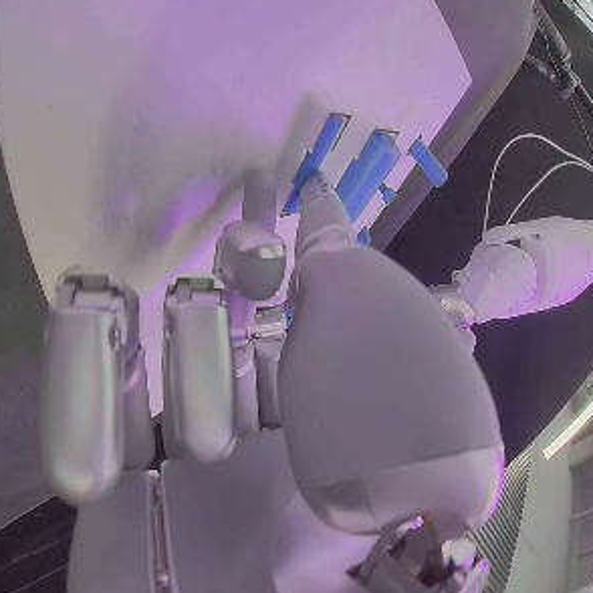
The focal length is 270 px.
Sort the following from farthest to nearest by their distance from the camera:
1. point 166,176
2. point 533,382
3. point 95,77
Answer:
point 533,382, point 166,176, point 95,77

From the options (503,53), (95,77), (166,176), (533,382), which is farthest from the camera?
(533,382)

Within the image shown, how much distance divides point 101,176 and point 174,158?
25 mm

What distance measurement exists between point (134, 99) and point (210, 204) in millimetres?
57

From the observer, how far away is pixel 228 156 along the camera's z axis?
0.100 metres

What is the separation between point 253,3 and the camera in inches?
2.34

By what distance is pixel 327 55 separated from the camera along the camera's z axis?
0.093m

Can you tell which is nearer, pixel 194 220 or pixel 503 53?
pixel 194 220

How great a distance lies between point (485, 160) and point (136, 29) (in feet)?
2.533

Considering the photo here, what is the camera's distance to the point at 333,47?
3.59 inches

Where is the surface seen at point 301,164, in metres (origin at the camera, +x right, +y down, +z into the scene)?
(0.003, -0.054, 0.132)

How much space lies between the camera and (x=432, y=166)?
219 millimetres

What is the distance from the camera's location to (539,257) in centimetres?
30.0

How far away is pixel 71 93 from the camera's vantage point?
0.045 m

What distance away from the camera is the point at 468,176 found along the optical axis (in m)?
0.602

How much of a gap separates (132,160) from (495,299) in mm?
424

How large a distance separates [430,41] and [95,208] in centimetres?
19.7

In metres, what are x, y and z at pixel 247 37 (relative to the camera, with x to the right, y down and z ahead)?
(-0.016, -0.063, 0.067)

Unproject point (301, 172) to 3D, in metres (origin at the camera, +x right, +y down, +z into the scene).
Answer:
(0.003, -0.050, 0.132)

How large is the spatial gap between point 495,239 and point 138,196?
45.2 cm

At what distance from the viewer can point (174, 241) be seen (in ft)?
0.375

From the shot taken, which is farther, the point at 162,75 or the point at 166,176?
the point at 166,176
